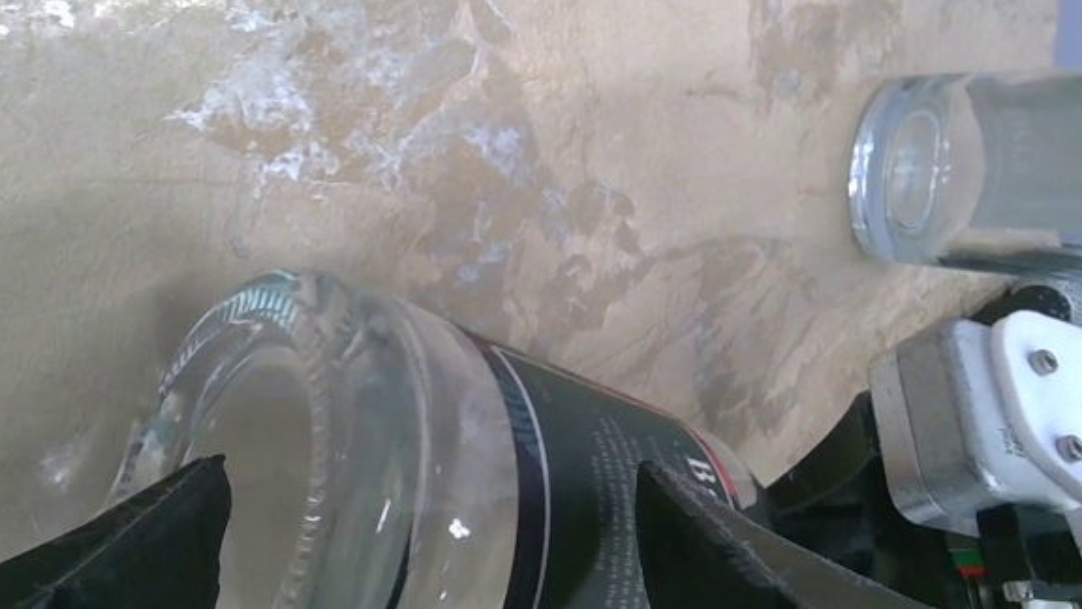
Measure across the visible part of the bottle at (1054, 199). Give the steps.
Physical size ~ 9.0 cm
Endpoints: (1054, 72), (1054, 273)
Apparent size = 273 - 72 = 201 px
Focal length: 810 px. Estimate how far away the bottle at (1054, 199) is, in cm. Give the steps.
Distance = focal length * physical size / apparent size = 810 * 9.0 / 201 = 36.3 cm
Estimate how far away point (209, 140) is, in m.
0.181
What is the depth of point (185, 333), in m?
0.185
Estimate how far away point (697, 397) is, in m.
0.333
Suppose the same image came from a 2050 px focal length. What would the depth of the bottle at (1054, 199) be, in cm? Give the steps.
Distance = focal length * physical size / apparent size = 2050 * 9.0 / 201 = 91.8 cm
